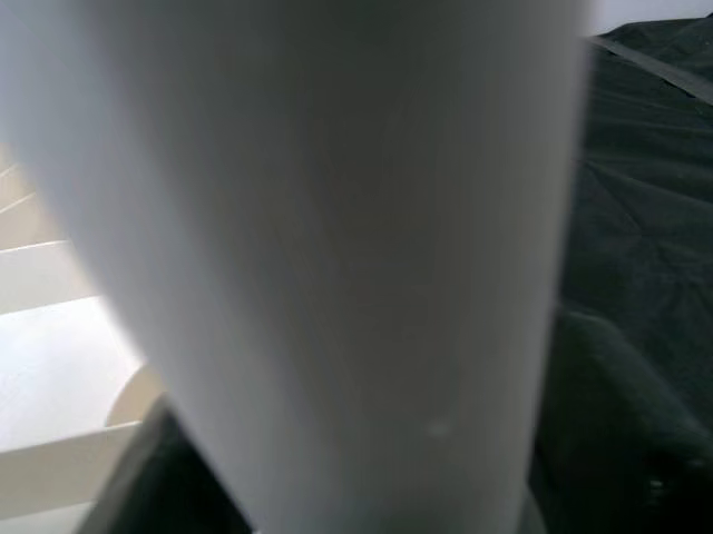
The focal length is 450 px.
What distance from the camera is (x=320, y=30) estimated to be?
0.042 metres

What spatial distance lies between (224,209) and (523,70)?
2.04 inches

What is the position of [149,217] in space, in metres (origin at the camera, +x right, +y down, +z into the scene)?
(-0.023, -0.005, 0.051)

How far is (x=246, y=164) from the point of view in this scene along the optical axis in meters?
0.048

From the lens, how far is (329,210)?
0.161 ft

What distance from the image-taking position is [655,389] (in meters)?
0.060

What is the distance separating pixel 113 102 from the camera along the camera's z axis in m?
0.044

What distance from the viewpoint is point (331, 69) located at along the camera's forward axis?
0.043m

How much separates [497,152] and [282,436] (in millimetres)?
47

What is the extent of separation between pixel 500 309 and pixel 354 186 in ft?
0.085

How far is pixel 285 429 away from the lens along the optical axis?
0.204 ft

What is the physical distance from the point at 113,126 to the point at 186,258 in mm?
16

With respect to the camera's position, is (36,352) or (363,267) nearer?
(363,267)

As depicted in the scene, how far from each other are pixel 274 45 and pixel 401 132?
15 mm

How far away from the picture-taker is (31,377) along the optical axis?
199mm

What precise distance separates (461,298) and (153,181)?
38 millimetres

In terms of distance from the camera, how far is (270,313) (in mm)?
55

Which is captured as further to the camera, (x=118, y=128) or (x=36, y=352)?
(x=36, y=352)

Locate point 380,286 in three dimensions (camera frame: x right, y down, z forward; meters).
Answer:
(0.003, 0.003, 0.052)

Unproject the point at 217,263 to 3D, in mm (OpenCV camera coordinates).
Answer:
(-16, 0, 53)

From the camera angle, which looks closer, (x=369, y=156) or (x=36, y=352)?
(x=369, y=156)
